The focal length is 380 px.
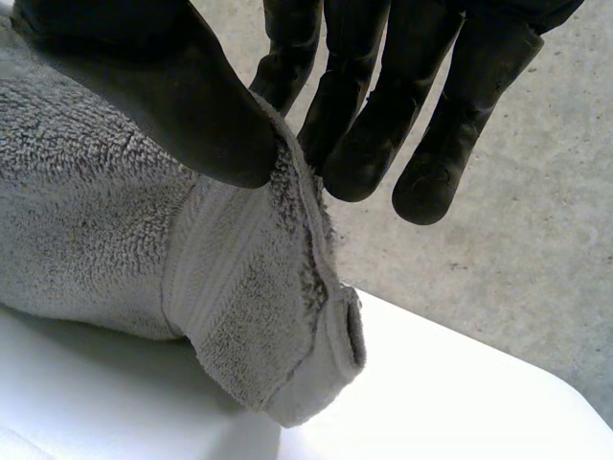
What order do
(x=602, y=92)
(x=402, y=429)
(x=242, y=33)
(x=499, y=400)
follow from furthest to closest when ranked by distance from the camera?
(x=242, y=33)
(x=602, y=92)
(x=499, y=400)
(x=402, y=429)

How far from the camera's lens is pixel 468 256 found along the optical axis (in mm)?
644

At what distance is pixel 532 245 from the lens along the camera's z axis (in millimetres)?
616

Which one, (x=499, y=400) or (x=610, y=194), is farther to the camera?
(x=610, y=194)

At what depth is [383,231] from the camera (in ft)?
2.226

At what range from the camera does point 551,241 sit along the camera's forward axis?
60.8cm

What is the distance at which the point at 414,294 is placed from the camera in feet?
2.213

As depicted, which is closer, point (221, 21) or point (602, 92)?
point (602, 92)

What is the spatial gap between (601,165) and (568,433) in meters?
0.397

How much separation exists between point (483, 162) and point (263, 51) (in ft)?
1.446

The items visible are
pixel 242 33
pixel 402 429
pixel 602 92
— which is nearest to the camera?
pixel 402 429

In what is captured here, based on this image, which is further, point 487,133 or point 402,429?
point 487,133

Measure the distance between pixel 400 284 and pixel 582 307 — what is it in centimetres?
28.8

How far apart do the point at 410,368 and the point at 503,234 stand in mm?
312

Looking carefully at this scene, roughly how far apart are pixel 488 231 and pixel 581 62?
29.0cm

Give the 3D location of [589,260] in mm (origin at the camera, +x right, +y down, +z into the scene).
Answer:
(457, 53, 596)

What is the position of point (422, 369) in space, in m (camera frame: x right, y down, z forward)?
(0.147, 0.175, 0.461)

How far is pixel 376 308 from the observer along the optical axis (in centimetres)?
63.2

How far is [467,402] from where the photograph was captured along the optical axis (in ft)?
1.377

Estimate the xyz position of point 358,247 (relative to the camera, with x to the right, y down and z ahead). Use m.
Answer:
(0.102, 0.038, 0.693)

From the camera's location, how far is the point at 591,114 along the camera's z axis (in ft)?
1.893

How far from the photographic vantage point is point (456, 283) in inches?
25.73

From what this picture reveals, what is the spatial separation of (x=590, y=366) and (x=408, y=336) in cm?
32.5
